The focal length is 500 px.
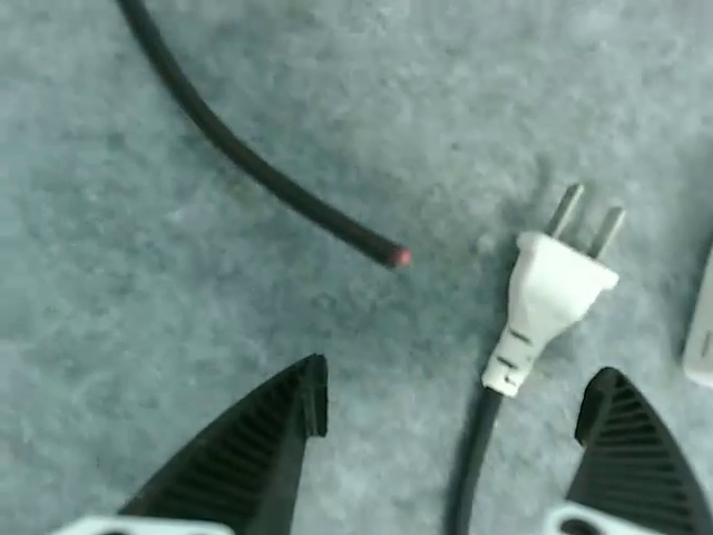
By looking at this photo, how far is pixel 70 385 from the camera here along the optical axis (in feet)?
0.38

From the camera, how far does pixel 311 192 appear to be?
0.12 m

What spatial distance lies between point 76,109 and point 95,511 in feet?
0.31

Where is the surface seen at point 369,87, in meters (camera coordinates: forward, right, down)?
(0.127, 0.000, -0.046)

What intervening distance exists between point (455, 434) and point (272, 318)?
54mm

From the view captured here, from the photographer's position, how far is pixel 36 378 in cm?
11.7

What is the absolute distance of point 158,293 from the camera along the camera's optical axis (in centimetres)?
12.0

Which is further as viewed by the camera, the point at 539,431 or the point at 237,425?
the point at 539,431

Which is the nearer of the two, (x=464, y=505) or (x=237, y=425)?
(x=237, y=425)

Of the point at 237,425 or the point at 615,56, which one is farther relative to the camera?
the point at 615,56

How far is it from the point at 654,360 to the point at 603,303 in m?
0.02

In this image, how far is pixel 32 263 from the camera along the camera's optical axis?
0.12 metres

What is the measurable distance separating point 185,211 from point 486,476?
0.10 metres

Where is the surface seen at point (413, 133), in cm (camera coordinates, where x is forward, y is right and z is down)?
(12.7, 1.1, -3.4)

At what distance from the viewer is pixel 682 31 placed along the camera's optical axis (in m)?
0.14

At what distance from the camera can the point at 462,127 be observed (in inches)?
5.07

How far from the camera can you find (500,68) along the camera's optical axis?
13.0cm

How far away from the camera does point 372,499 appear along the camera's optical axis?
12.3 centimetres

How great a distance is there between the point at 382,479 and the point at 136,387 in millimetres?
63

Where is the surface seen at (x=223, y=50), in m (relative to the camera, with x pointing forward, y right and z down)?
(0.123, -0.036, -0.053)

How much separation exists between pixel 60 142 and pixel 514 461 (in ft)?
0.44
